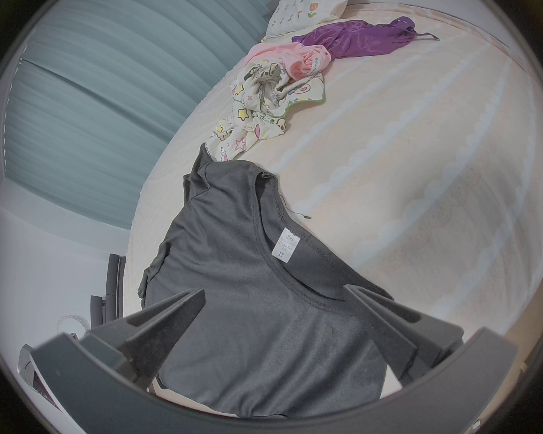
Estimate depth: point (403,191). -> Somewhere near 4.3 inches.
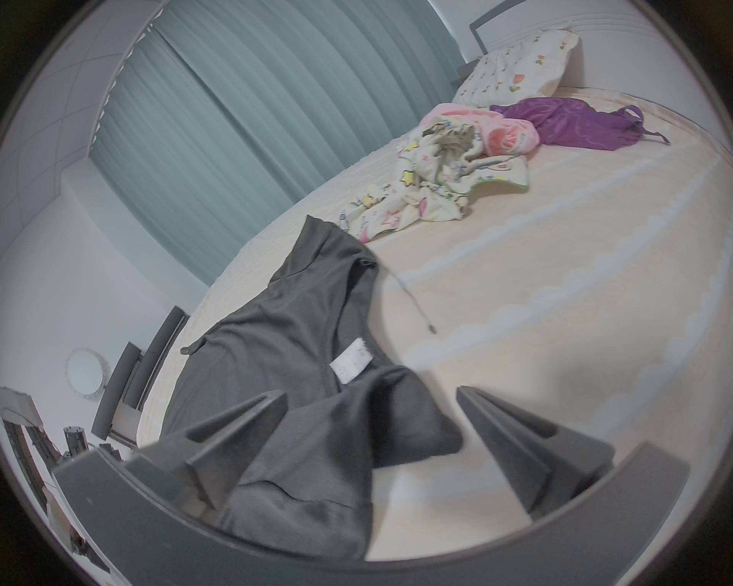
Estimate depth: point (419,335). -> Somewhere near 5.3 inches.
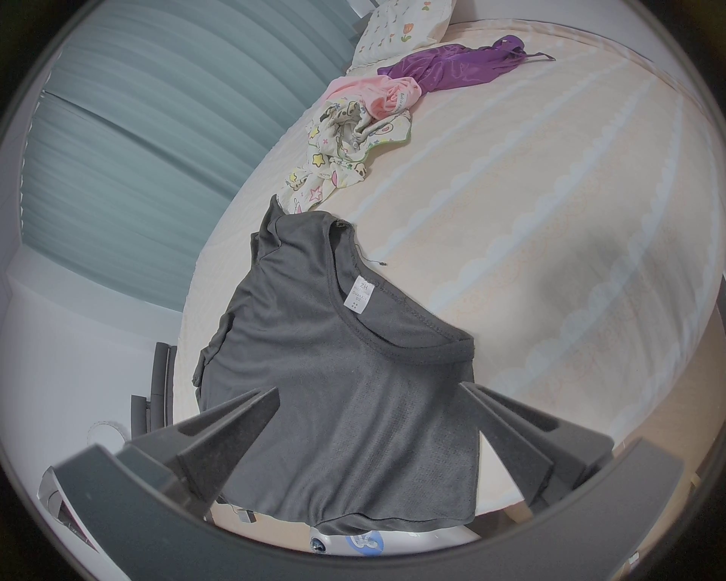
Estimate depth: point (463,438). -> Somewhere near 3.9 inches.
